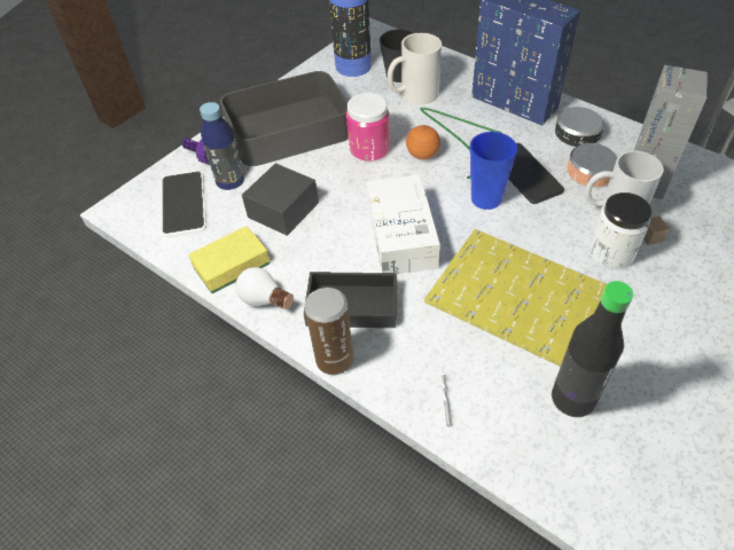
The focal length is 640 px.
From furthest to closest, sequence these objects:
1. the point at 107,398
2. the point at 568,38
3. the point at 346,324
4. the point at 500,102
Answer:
1. the point at 107,398
2. the point at 500,102
3. the point at 568,38
4. the point at 346,324

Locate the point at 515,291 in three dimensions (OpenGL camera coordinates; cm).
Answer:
(22.2, -2.5, -93.9)

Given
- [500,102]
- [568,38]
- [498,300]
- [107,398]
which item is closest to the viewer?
[498,300]

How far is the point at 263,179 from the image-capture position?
1051 mm

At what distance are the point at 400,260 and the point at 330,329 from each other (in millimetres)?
215

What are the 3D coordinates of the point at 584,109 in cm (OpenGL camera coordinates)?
(40.6, 31.0, -116.8)

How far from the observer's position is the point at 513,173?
43.48 inches

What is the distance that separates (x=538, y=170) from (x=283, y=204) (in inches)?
17.68

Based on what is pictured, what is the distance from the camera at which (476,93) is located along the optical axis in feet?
4.089

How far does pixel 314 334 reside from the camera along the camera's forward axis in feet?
2.632

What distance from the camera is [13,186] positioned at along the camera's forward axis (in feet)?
7.847

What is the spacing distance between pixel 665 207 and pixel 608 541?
0.581 metres

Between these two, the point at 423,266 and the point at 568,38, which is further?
the point at 568,38

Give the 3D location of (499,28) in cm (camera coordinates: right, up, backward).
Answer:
(23.5, 43.9, -111.8)

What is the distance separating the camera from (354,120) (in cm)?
109.1

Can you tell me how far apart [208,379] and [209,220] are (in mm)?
880

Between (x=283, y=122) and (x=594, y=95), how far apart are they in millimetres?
1834

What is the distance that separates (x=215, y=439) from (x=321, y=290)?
3.518 ft

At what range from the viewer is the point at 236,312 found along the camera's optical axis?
95.1 centimetres

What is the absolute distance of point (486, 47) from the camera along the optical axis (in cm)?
116.1

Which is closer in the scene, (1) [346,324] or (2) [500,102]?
(1) [346,324]

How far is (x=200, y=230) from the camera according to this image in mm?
1053
